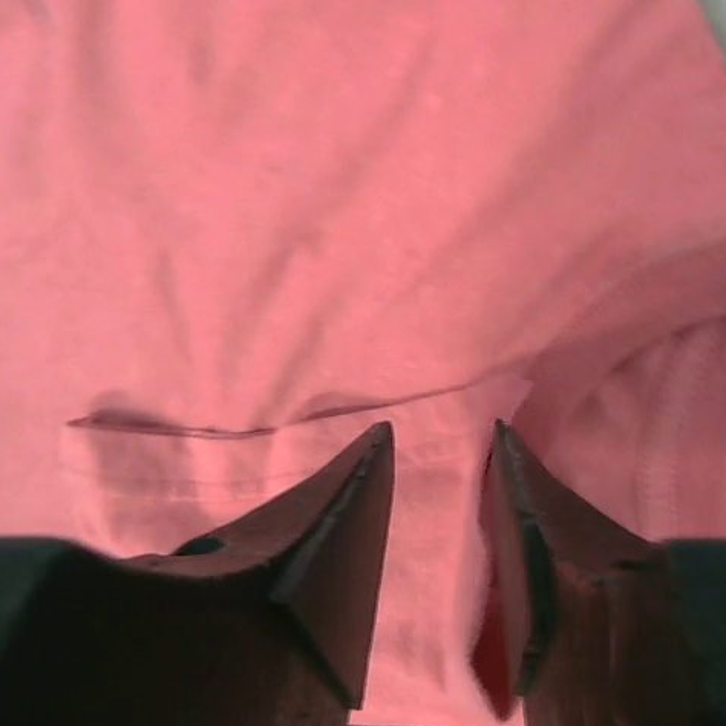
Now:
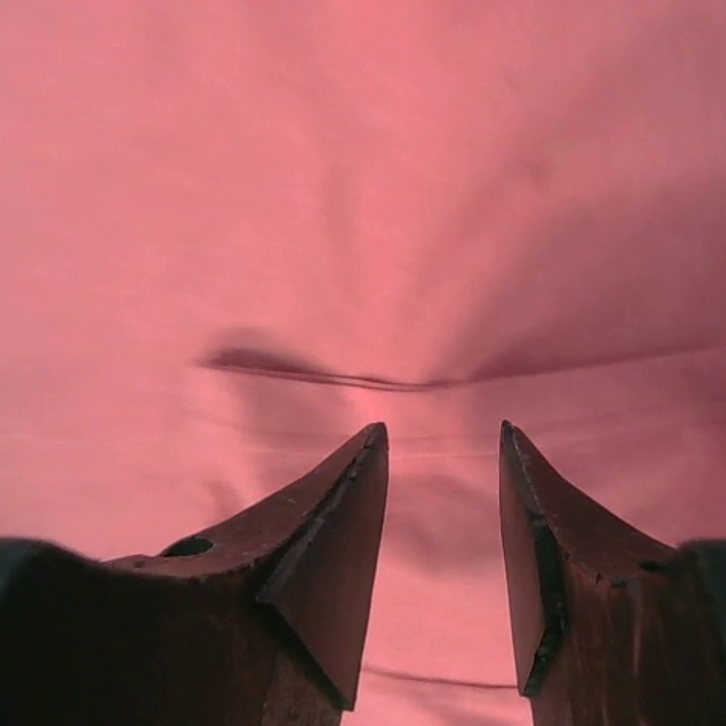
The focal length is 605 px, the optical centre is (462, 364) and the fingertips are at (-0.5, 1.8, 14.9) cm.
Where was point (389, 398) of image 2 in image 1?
[224, 446]
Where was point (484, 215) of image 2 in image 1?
[275, 282]
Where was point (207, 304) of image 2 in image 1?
[81, 372]
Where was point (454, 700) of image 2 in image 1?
out of view
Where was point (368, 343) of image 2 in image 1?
[202, 399]
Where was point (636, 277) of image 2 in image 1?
[402, 327]
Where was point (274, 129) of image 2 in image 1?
[114, 225]
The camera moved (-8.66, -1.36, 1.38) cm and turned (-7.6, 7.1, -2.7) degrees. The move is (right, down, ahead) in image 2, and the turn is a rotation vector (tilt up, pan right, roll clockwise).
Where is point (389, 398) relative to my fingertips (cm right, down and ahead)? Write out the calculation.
In image 1: (224, 446)
Lens distortion: small
Corrected for the turn = (224, 446) rotated by (7.6, -7.1, 2.7) degrees = (133, 354)
Parallax in x = 133 − 389 = -256 px
Pixels from centre = 133 − 462 = -329 px
Depth = (focal length × move right − pixels from centre × move ahead) ÷ parallax = (605 × (-8.66) − (-329) × 1.38) ÷ (-256) = (-5239.3 − (-454.02)) ÷ (-256) = -4785.28 ÷ (-256) = 18.7 cm
Right of the camera = (x − centre x) × depth ÷ focal length = (389 − 462) × 18.7 ÷ 605 = -2.3 cm
Down from the camera = (y − centre y) × depth ÷ focal length = (398 − 364) × 18.7 ÷ 605 = 1.1 cm
Offset = (right, down, depth) − fingertips = (-2.3, 1.1, 18.7) − (-0.5, 1.8, 14.9) = (-1.8, -0.7, 3.8) cm
Between the fingers? no
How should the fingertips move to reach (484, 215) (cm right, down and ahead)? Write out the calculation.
In image 1: (275, 282)
Lens distortion: small
Corrected for the turn = (275, 282) rotated by (7.6, -7.1, 2.7) degrees = (189, 181)
Parallax in x = 189 − 484 = -295 px
Pixels from centre = 189 − 462 = -273 px
Depth = (focal length × move right − pixels from centre × move ahead) ÷ parallax = (605 × (-8.66) − (-273) × 1.38) ÷ (-295) = (-5239.3 − (-376.74)) ÷ (-295) = -4862.56 ÷ (-295) = 16.5 cm
Right of the camera = (x − centre x) × depth ÷ focal length = (484 − 462) × 16.5 ÷ 605 = 0.6 cm
Down from the camera = (y − centre y) × depth ÷ focal length = (215 − 364) × 16.5 ÷ 605 = -4.1 cm
Offset = (right, down, depth) − fingertips = (0.6, -4.1, 16.5) − (-0.5, 1.8, 14.9) = (1.1, -5.9, 1.6) cm
Between the fingers? no
